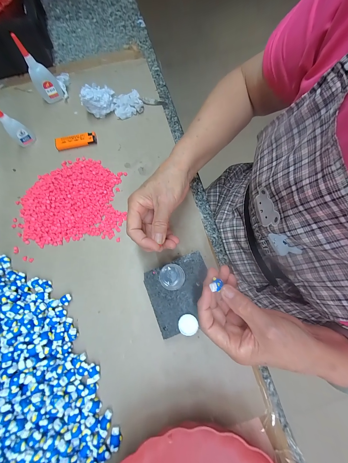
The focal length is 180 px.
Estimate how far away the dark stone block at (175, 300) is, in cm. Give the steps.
Edge pixels: (155, 268), (177, 334)
Actual size ≈ 10.8 cm
Size in the image = √((177 - 155)² + (334 - 268)²) = 70 px
Distance = focal length × actual size / size in the image = 180 × 10.8 / 70 = 27.8 cm
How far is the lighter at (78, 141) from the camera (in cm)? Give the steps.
Edge pixels: (55, 145), (96, 137)
Actual size ≈ 8.6 cm
Size in the image = √((96 - 55)² + (145 - 137)²) = 42 px
Distance = focal length × actual size / size in the image = 180 × 8.6 / 42 = 36.9 cm
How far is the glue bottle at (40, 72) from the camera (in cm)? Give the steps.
Edge pixels: (11, 32), (58, 101)
Actual size ≈ 16.9 cm
Size in the image = √((58 - 11)² + (101 - 32)²) = 83 px
Distance = focal length × actual size / size in the image = 180 × 16.9 / 83 = 36.7 cm
